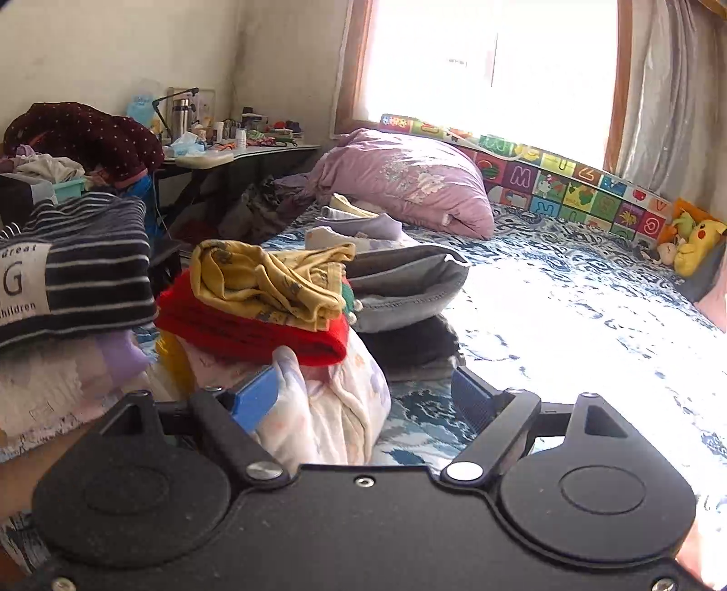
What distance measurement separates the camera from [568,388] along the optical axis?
1.663ft

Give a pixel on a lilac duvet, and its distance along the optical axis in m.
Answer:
(409, 182), 1.156 m

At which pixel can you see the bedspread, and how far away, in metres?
[568,309], 0.801 metres

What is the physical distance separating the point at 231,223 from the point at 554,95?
1.828m

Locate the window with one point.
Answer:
[486,64]

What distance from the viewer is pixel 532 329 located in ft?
2.230

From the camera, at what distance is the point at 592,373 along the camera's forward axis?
1.793 feet

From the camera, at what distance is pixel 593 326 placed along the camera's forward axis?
72.8cm

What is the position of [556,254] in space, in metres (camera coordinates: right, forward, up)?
(0.796, 1.247, 0.163)

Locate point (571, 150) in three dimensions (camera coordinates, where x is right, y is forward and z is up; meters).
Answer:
(1.099, 1.452, 0.765)

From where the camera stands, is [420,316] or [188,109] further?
[188,109]

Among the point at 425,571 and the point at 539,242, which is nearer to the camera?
the point at 425,571

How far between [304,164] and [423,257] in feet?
4.659

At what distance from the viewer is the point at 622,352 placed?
0.628 metres

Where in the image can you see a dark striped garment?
(87,268)

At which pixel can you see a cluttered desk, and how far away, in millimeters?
(236, 155), 1136 millimeters

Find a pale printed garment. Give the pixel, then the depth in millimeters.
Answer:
[327,409], 289 millimeters

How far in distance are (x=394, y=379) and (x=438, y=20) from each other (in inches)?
72.12

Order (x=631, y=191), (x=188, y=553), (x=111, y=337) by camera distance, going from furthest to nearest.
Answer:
1. (x=631, y=191)
2. (x=111, y=337)
3. (x=188, y=553)

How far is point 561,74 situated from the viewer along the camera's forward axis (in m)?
1.278

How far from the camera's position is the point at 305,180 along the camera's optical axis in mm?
1609

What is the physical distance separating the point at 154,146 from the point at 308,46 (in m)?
1.163

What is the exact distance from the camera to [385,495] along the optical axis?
2.13 inches
